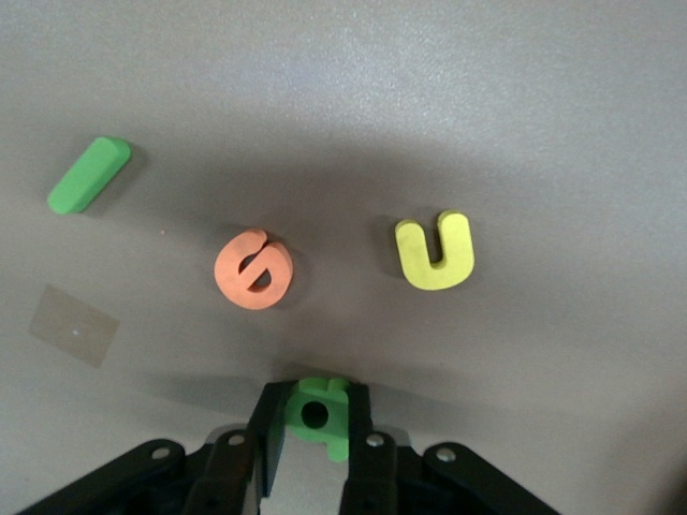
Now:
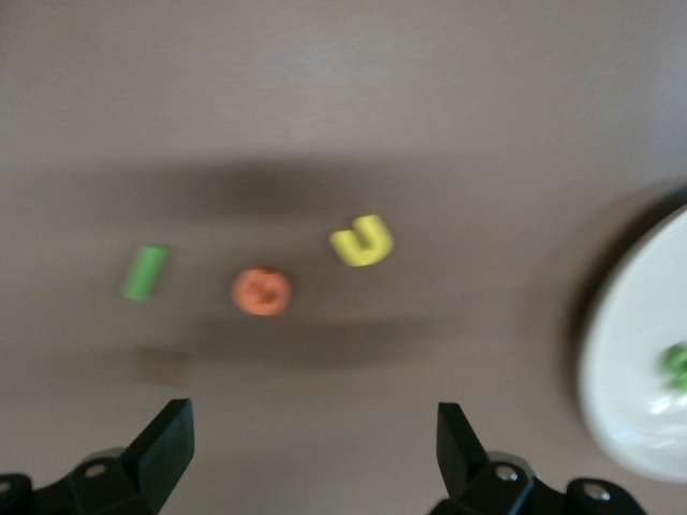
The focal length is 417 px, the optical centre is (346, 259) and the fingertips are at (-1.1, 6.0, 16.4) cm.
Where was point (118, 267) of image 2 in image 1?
[58, 158]
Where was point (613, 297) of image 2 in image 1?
out of view
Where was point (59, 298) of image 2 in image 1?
out of view
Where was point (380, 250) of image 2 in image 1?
[453, 274]
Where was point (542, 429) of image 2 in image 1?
out of view
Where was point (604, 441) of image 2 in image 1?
out of view
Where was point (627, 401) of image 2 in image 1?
out of view
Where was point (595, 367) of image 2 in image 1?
out of view
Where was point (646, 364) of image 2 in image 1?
out of view
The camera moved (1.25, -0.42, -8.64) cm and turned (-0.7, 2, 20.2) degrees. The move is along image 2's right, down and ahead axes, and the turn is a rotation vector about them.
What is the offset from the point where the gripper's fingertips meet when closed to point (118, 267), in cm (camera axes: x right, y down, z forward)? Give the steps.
In image 1: (58, 158)
Lens distortion: small
Corrected for the turn = (58, 158) rotated by (0.7, -2, -20.2) degrees = (17, 261)
Disparity in x = 17 − 118 = -101 px
Pixels from centre = 17 − 346 = -329 px
Depth = (focal length × move right − pixels from centre × move ahead) / disparity = (417 × 1.25 − (-329) × (-8.64)) / (-101) = (521.25 − 2842.56) / (-101) = -2321.31 / (-101) = 23.0 cm
Right of the camera = (x − centre x) × depth / focal length = (118 − 346) × 23.0 / 417 = -12.6 cm
Down from the camera = (y − centre y) × depth / focal length = (267 − 259) × 23.0 / 417 = 0.4 cm
Offset = (right, down, depth) − fingertips = (-12.6, 0.4, 23.0) − (-1.1, 6.0, 16.4) = (-11.5, -5.6, 6.6) cm
Between the fingers? no
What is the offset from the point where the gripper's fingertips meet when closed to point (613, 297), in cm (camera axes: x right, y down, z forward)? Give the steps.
In image 1: out of view, so can't triangulate
Depth ≈ 24.0 cm
Right of the camera ≈ 15.6 cm
Down from the camera ≈ 2.2 cm
Offset = (right, down, depth) − fingertips = (15.6, 2.2, 24.0) − (-1.1, 6.0, 16.4) = (16.7, -3.8, 7.6) cm
Between the fingers? no
